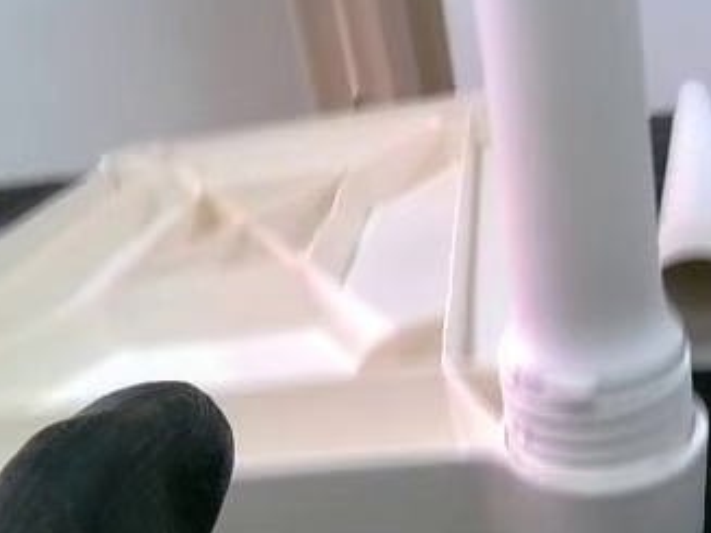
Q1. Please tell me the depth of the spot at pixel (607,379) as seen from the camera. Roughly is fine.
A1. 18 cm, roughly.

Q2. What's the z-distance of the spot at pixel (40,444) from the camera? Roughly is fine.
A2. Estimated at 8 cm.

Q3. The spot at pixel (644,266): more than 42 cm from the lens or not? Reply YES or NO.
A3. NO

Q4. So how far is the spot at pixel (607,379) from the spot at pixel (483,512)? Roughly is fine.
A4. Just about 5 cm.

